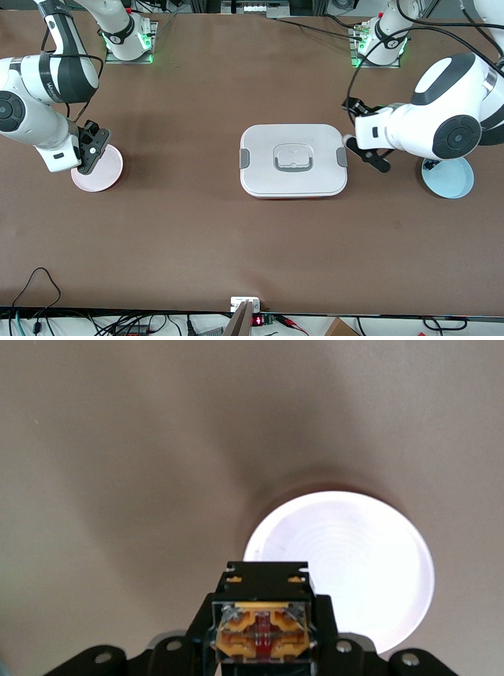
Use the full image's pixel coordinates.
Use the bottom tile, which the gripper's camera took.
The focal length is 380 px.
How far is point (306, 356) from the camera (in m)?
0.330
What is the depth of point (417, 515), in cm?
35.7
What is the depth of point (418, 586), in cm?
36.4
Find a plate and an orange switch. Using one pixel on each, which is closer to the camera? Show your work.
Plate: at (357, 561), depth ~ 37.1 cm
Orange switch: at (263, 627), depth ~ 12.9 cm
Compare the depths: 12.9 < 37.1
Closer: orange switch
